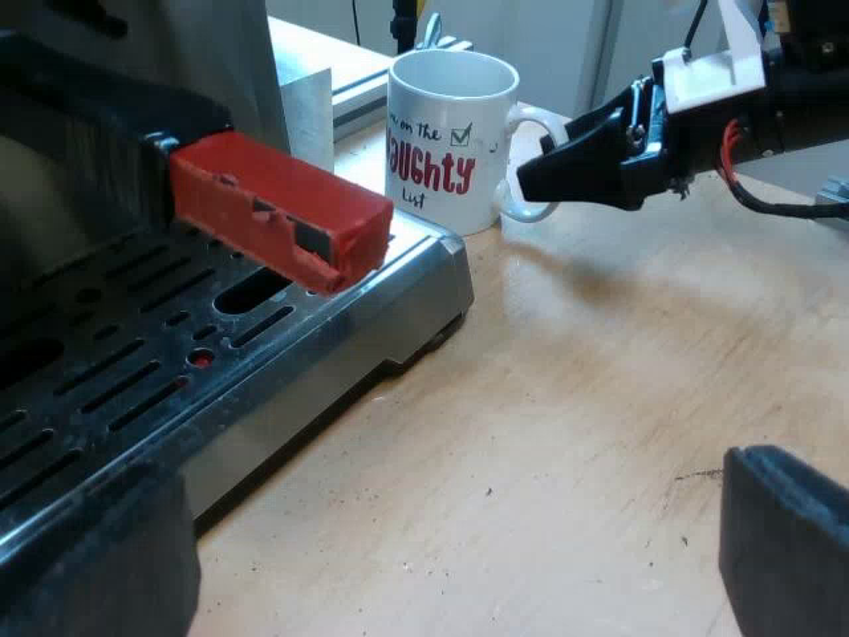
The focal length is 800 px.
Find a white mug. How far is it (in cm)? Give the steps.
Pixel: (451, 140)
Edge pixels: (472, 233), (480, 54)
Apparent size = √((480 − 472)² + (233 − 54)²) = 179 px
Physical size ≈ 11.7 cm
Distance from the camera = focal length × physical size / apparent size = 800 × 11.7 / 179 = 52.3 cm
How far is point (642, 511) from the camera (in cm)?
35.8
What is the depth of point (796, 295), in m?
0.504
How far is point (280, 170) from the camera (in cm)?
16.9
